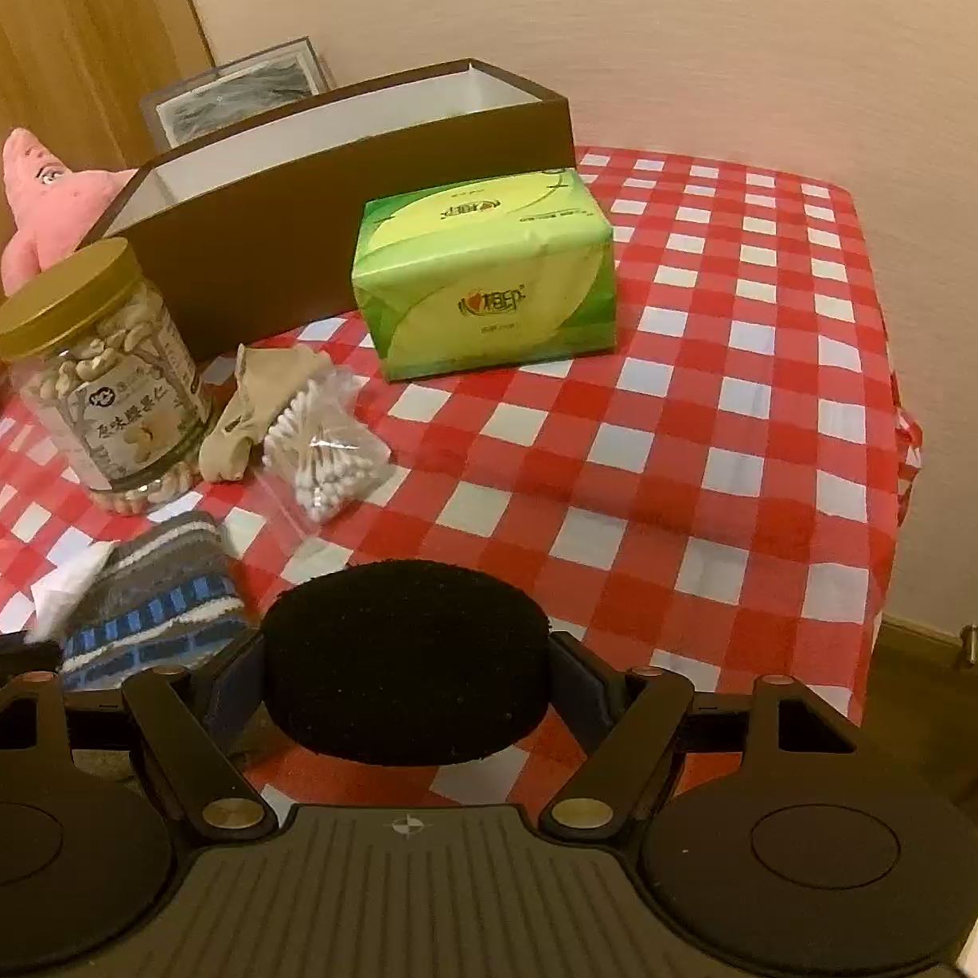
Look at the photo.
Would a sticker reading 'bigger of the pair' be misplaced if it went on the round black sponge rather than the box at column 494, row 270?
yes
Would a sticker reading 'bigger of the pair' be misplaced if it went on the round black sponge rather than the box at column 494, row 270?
yes
